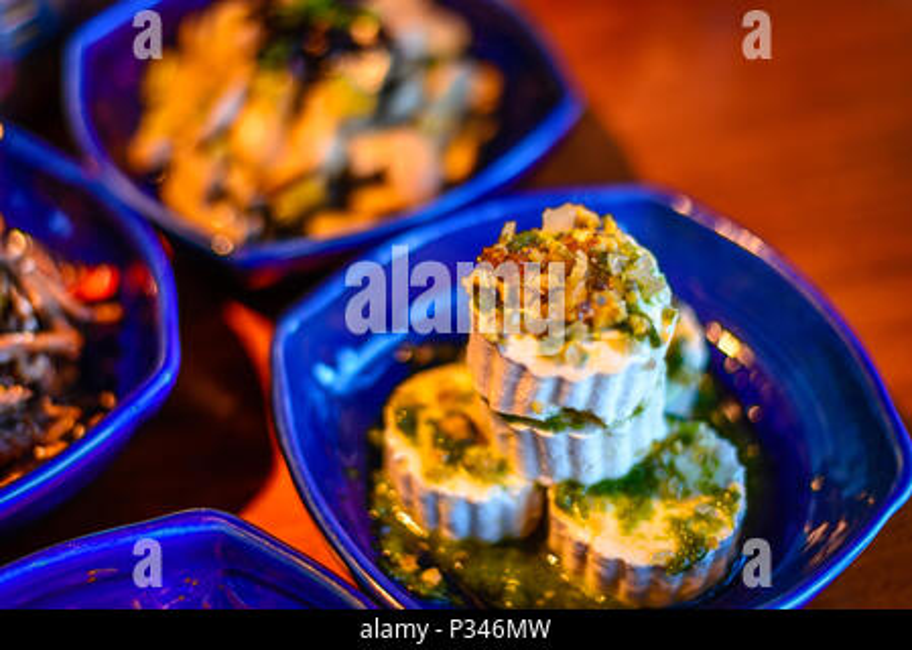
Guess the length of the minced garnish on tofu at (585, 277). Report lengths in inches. approximately 1.3 inches
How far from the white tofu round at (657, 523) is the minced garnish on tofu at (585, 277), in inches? approximately 2.0 inches
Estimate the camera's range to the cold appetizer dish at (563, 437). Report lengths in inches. approximately 9.9 inches
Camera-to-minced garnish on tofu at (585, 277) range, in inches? approximately 9.5 inches
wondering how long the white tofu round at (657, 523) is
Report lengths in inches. approximately 1.5 inches
